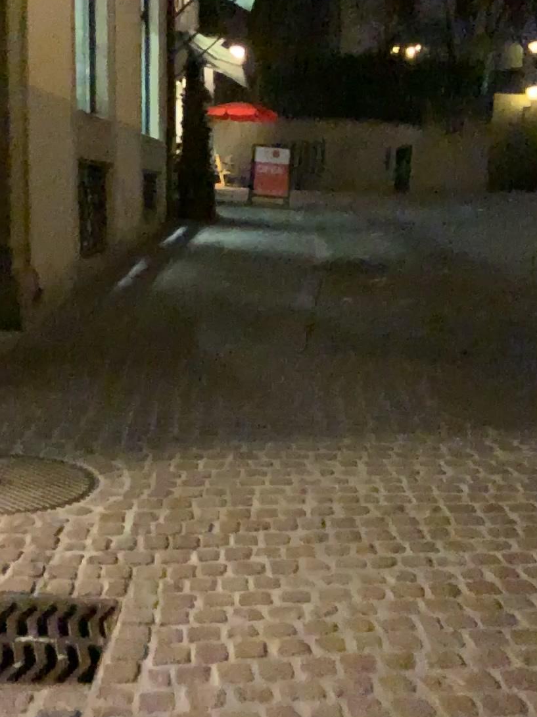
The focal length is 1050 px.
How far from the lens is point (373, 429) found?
4.55 metres

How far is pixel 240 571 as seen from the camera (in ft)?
10.4

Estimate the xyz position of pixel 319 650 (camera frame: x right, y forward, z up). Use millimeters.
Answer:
(131, 2680, -752)

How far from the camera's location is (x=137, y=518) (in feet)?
11.8

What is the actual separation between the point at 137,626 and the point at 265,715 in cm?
58

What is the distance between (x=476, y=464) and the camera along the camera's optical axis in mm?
4136

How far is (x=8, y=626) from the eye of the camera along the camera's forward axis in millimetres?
2822

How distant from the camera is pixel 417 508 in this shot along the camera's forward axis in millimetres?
3686

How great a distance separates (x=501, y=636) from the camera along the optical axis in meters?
2.74

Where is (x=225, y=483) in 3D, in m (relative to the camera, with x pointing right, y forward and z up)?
(-0.16, 3.93, -0.47)

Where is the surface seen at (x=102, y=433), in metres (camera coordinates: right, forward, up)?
(-0.70, 4.46, -0.32)

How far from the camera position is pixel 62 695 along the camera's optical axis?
8.10 ft

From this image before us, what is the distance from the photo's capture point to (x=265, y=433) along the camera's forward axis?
447cm
